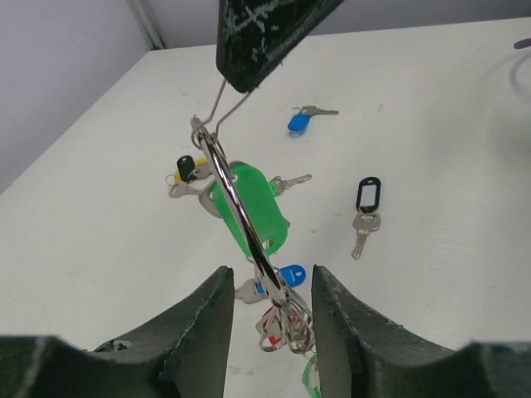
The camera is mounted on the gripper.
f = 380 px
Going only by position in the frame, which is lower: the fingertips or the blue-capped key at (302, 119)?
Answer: In the frame, the fingertips appear lower than the blue-capped key at (302, 119).
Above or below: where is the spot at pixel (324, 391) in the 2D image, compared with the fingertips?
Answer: In the 2D image, the spot at pixel (324, 391) is below the fingertips.
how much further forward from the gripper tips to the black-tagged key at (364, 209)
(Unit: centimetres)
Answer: The fingertips would come level with the black-tagged key at (364, 209) after a forward move of 16.9 centimetres.
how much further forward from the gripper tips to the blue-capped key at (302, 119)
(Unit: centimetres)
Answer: The fingertips would come level with the blue-capped key at (302, 119) after a forward move of 33.5 centimetres.
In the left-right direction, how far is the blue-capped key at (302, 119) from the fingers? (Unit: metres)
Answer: I need to move sideways to line up with the blue-capped key at (302, 119), and the move is 0.032 metres right.
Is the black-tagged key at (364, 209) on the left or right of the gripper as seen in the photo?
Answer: Aligning the TCP with the black-tagged key at (364, 209) requires a shift to the right.
